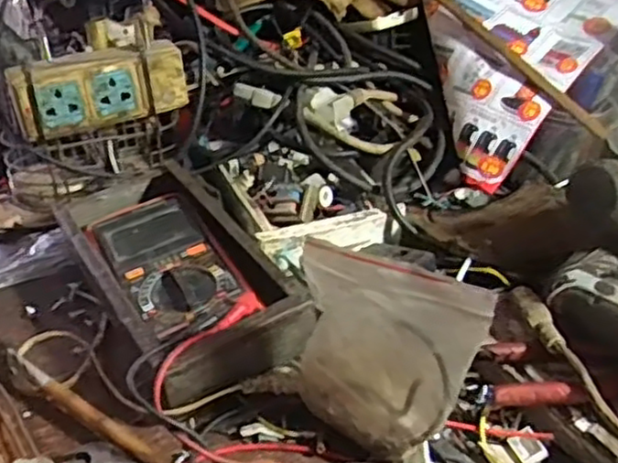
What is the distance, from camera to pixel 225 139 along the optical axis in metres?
0.679

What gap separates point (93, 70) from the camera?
563 millimetres

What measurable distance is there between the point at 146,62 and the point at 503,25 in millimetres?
334

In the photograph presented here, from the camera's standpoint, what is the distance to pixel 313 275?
0.380 metres

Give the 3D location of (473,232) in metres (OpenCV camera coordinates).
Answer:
(0.129, 0.001, 0.558)

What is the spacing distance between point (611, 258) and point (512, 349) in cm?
9.4

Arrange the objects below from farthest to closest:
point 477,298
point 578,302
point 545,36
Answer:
point 545,36 > point 578,302 > point 477,298

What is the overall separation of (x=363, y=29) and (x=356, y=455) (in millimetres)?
428

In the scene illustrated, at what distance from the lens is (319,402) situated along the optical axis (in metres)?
0.426

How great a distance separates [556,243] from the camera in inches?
21.58

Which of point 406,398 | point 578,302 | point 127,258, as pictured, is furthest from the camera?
point 127,258

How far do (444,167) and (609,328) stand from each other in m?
0.302

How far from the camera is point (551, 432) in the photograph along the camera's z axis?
1.441 ft

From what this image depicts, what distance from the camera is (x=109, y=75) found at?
1.860 feet

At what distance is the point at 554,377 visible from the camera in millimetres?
462

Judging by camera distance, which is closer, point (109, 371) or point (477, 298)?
point (477, 298)

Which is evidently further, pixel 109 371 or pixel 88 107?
pixel 88 107

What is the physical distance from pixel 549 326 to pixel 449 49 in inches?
12.46

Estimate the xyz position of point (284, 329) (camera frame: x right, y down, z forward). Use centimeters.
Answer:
(-1.6, 6.3, 45.6)

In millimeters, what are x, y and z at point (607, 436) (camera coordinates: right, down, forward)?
(177, 122, 422)

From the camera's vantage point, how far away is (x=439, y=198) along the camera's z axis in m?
0.709

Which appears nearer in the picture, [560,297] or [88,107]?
[560,297]

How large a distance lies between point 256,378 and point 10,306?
0.204m
